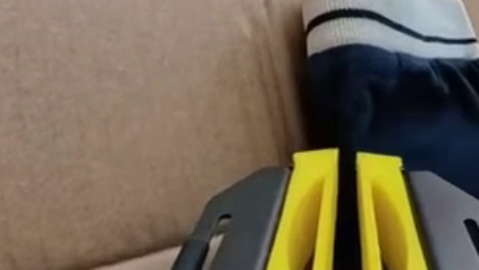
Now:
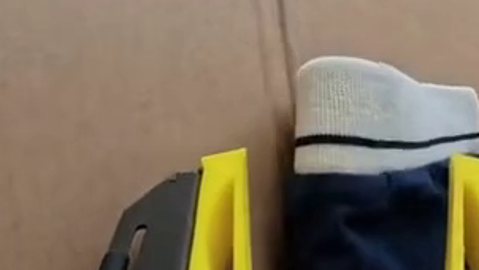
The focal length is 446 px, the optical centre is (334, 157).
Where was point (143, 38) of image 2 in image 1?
out of view
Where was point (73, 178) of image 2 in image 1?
[28, 47]
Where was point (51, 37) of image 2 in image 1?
out of view
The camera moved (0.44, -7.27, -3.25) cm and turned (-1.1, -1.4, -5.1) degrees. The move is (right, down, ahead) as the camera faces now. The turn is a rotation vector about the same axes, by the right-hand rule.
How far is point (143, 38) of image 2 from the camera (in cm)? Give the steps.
Same point in image 1: out of view, so can't triangulate
Depth by eye ≈ 24.3 cm
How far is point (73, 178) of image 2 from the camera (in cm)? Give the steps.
Same point in image 1: (28, 47)
Lens distortion: too large to triangulate
Depth by eye ≈ 19.9 cm
